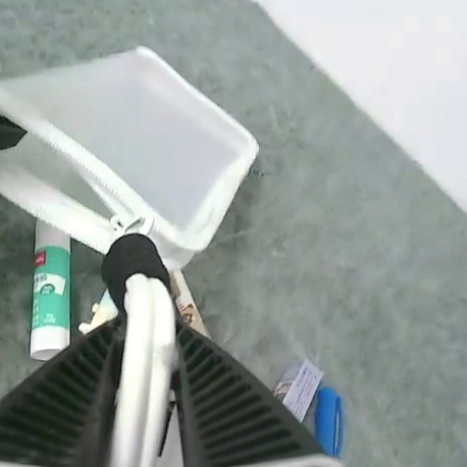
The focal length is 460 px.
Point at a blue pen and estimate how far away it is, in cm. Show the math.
Location: (326, 417)
Edge pixels: (314, 422), (344, 422)
Apparent size = 344 − 314 = 30 px
True size ≈ 1.8 cm
Distance = focal length × true size / apparent size = 460 × 1.8 / 30 = 27.6 cm
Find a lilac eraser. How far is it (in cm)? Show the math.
Location: (298, 382)
Edge pixels: (282, 376), (313, 396)
Apparent size = √((313 − 282)² + (396 − 376)²) = 37 px
True size ≈ 2.2 cm
Distance = focal length × true size / apparent size = 460 × 2.2 / 37 = 27.4 cm
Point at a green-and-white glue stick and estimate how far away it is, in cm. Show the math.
Location: (50, 291)
Edge pixels: (33, 290), (70, 292)
Apparent size = √((70 − 33)² + (292 − 290)²) = 37 px
True size ≈ 2.0 cm
Distance = focal length × true size / apparent size = 460 × 2.0 / 37 = 24.9 cm
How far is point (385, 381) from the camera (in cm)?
31.8
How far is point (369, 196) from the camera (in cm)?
42.5
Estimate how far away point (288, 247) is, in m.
0.357
